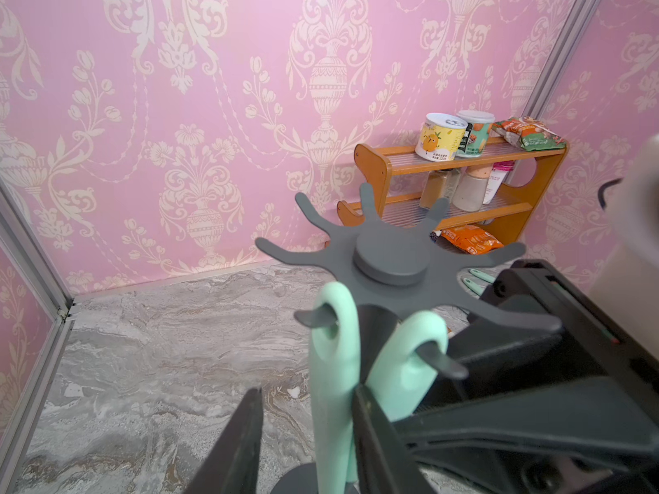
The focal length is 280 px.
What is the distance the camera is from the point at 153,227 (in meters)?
0.570

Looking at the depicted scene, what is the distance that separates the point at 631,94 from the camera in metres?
0.643

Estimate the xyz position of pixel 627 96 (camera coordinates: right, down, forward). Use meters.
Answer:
(0.644, -0.307, 0.648)

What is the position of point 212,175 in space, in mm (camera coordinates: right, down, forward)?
(-246, -141, 561)

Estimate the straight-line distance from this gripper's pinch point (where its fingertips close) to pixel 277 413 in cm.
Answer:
40.4

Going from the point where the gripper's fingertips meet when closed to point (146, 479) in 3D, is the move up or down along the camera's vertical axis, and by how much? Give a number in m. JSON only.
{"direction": "down", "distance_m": 0.240}

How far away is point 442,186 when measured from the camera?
63.1 cm

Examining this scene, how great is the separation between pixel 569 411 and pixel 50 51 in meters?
0.644

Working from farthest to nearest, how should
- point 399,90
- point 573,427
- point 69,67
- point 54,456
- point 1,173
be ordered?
point 399,90
point 1,173
point 69,67
point 54,456
point 573,427

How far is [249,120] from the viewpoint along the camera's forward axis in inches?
20.95

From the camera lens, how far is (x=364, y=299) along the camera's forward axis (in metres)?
0.096

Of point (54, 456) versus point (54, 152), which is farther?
point (54, 152)

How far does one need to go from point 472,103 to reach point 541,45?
194 mm

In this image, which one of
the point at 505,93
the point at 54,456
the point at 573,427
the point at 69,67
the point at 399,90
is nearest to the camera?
the point at 573,427

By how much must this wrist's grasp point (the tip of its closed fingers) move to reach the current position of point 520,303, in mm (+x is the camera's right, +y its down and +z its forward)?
(95, -25, 39)

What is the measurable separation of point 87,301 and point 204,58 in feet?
1.694

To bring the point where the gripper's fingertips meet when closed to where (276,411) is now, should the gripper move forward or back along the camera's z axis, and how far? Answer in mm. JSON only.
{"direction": "forward", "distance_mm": 346}

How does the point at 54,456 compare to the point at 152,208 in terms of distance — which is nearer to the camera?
the point at 54,456

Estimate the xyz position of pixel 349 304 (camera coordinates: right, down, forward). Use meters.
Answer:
(0.006, 0.016, 0.084)

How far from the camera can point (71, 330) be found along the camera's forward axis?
1.630 ft

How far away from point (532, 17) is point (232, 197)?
2.536 ft

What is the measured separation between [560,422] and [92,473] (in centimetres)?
52.0

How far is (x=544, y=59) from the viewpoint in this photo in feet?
2.393

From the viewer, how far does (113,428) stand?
390 millimetres

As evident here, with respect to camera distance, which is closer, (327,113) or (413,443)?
(413,443)

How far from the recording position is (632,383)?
0.334ft
